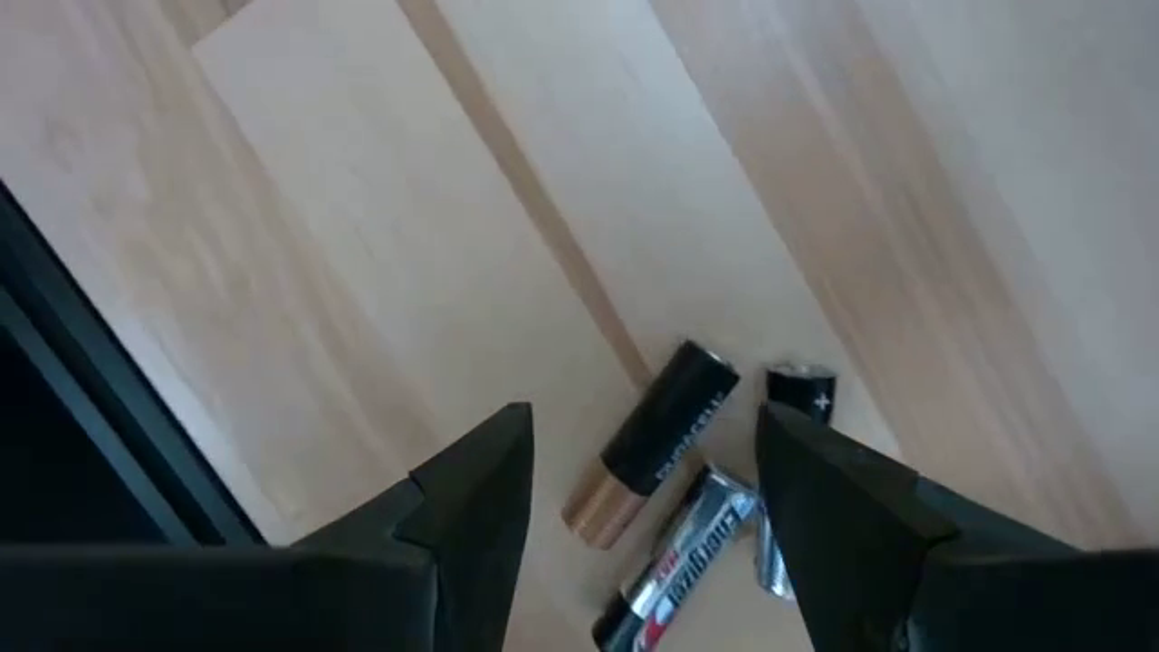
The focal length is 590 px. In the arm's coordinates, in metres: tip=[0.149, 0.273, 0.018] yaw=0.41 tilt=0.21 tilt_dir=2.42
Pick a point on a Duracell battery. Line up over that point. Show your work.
Duracell battery: at (694, 383)
Going straight down, the gripper lands at: (645, 402)
Offset right in the image ≈ 0.010 m
Offset up in the image ≈ 0.005 m
Image right, in the arm's axes = (cos(yaw), sin(yaw)) = (cos(0.41), sin(0.41)) = (0.917, 0.399)
Image up, in the arm's axes = (-sin(yaw), cos(yaw)) = (-0.399, 0.917)
Move = offset right * image right + offset up * image up = 0.010 * (0.917, 0.399) + 0.005 * (-0.399, 0.917) = (0.007, 0.009) m
Target = tip + move = (0.149, 0.273) + (0.007, 0.009) = (0.156, 0.282) m
Length of the move = sqrt(0.007^2 + 0.009^2) = 0.011 m
Lined up already (within 0.02 m)? 0.011 < 0.02, so yes
